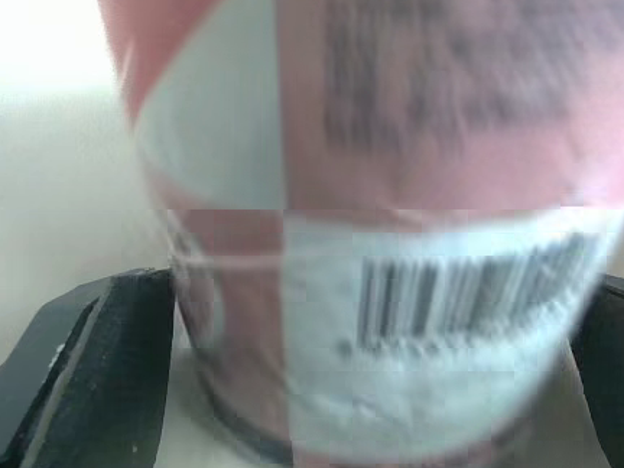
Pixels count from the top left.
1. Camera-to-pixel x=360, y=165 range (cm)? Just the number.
5
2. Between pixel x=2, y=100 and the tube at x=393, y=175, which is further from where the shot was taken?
pixel x=2, y=100
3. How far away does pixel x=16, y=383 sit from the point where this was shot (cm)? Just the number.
6
